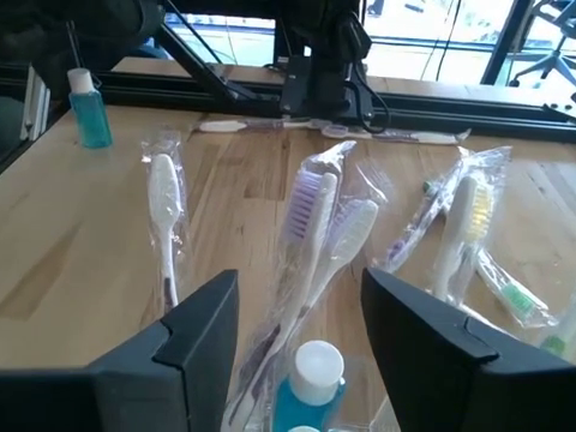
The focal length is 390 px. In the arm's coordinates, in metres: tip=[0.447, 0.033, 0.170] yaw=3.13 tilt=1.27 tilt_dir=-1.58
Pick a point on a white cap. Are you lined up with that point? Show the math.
White cap: pixel (316, 367)
Spot straight below the gripper: below the picture
Offset right in the picture ≈ 0.011 m
Offset up in the picture ≈ 0.019 m
Picture right, in the arm's axes = (cos(yaw), sin(yaw)) = (cos(3.13), sin(3.13)) = (-1.000, 0.012)
Picture up, in the arm's axes = (-sin(yaw), cos(yaw)) = (-0.012, -1.000)
Move = offset right * picture right + offset up * picture up = 0.011 * (-1.000, 0.012) + 0.019 * (-0.012, -1.000) = (-0.011, -0.019) m
Target = tip + move = (0.447, 0.033) + (-0.011, -0.019) = (0.436, 0.014) m
Distance to move = sqrt((-0.011)^2 + (-0.019)^2) = 0.022 m
Lined up (within 0.02 m)? 0.022 >= 0.02, so no
